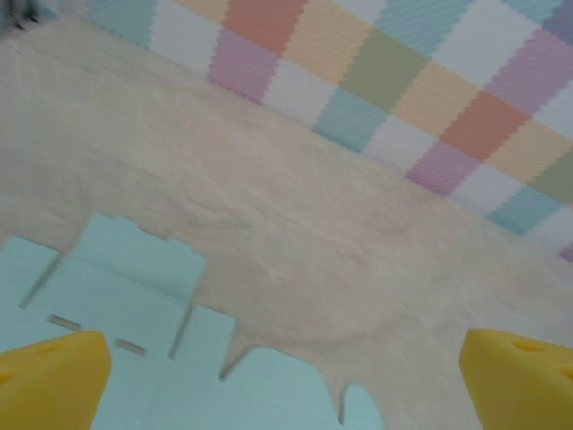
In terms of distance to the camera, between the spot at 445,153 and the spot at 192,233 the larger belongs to the spot at 445,153.
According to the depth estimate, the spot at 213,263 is 316 millimeters from the camera.
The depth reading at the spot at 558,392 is 63 millimeters.
